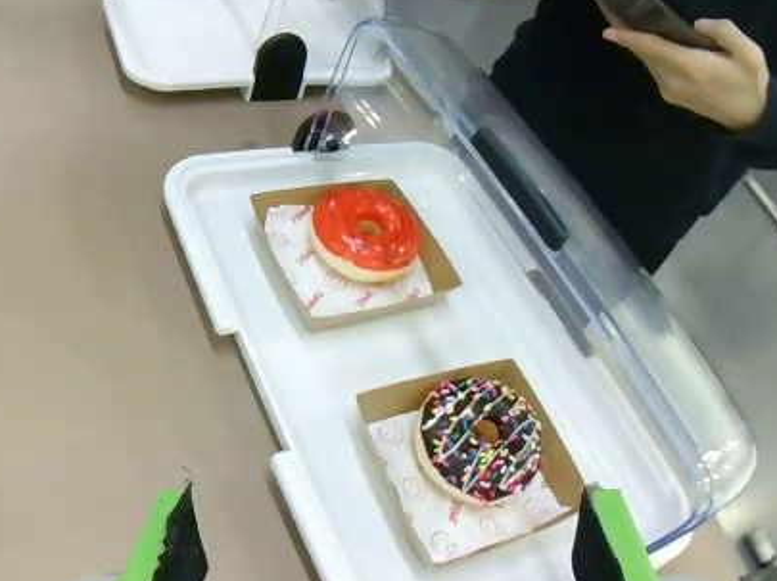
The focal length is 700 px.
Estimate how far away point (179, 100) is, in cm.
65.2
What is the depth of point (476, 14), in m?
3.114
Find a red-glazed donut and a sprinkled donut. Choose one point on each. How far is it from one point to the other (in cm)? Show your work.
Red-glazed donut: pixel (365, 234), depth ≈ 56.9 cm
Sprinkled donut: pixel (480, 432), depth ≈ 47.4 cm
Gap across the image ≈ 16.8 cm
Depth gap = 56.9 − 47.4 = 9.5 cm
Straight-line distance = √(gap across the image² + depth gap²) = √(16.8² + 9.5²) = 19.3 cm
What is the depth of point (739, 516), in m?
1.786
